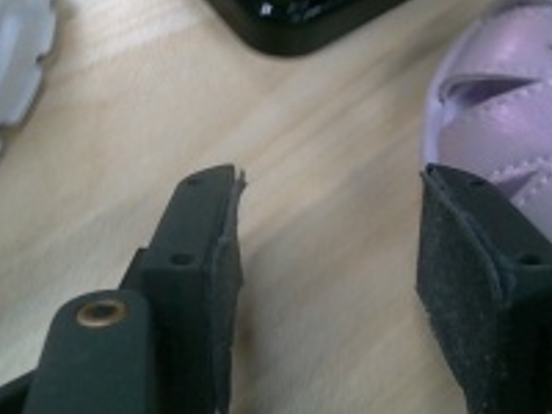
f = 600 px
Which of point column 258, row 202 and point column 67, row 332 is at the greater distance from the camera?
point column 258, row 202
Which of point column 133, row 1 and point column 346, row 338 is at the greater distance from the camera?
point column 133, row 1
Which of point column 362, row 401 and point column 56, row 412 is at the greater distance from the camera?
point column 362, row 401
Tell me the distance between the camera and point column 78, row 291. [centimeters] Digits only.
11.5
Measure how far point column 56, row 412 and point column 258, row 202 are from each other. [centimeters] Digits only.
7.3
I want to know how far point column 362, row 401 is from point column 133, row 1. [centimeters] Digits only.
10.7
Taking depth into account, what's the distance between point column 346, row 338 and point column 67, row 332? [centimeters] Digits only.
6.1
